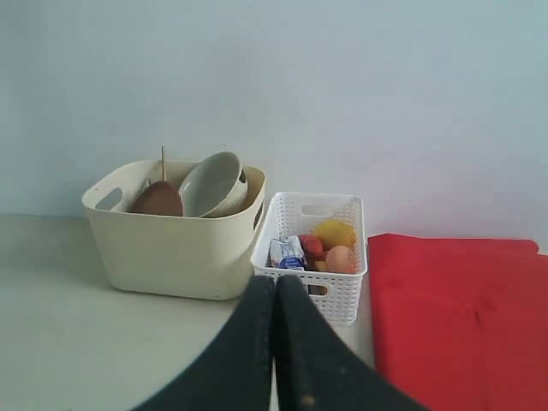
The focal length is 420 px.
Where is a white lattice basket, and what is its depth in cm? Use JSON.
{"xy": [294, 214], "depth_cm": 71.9}
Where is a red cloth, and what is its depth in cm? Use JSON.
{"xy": [459, 306], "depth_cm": 56.4}
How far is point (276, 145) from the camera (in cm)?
68.8
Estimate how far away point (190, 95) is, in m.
0.673
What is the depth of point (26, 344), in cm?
53.8
